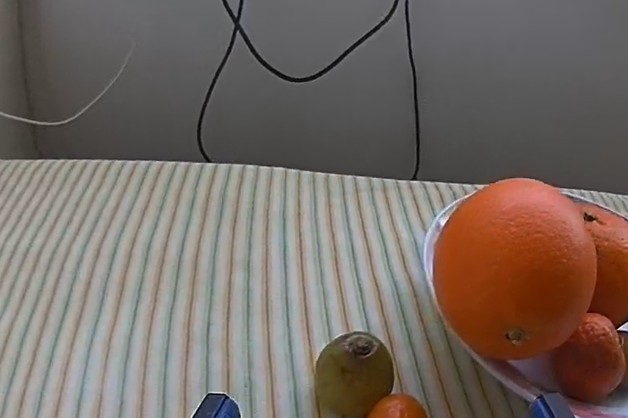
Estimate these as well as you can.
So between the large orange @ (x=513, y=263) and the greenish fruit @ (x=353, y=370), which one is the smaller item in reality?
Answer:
The greenish fruit.
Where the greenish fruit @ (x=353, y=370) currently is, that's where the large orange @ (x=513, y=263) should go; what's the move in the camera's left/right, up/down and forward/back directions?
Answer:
56 millimetres left; 41 millimetres down; 25 millimetres forward.
